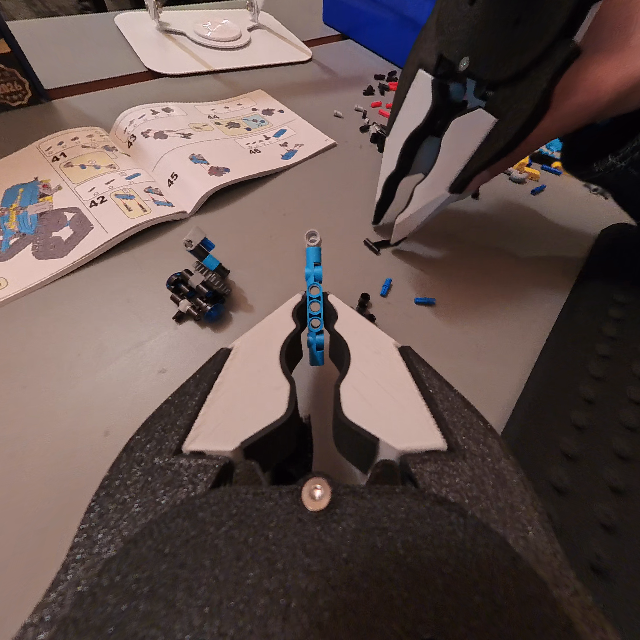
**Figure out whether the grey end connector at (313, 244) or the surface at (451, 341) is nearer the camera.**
grey end connector at (313, 244)

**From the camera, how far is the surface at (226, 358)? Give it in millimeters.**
89

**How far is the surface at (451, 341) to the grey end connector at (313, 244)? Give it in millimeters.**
139

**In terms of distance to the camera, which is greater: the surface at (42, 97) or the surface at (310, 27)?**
surface at (310, 27)

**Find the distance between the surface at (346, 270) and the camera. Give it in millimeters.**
220

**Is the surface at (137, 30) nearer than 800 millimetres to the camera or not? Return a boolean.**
True

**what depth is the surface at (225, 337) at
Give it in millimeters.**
180

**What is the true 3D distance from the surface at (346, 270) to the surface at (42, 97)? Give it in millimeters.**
336

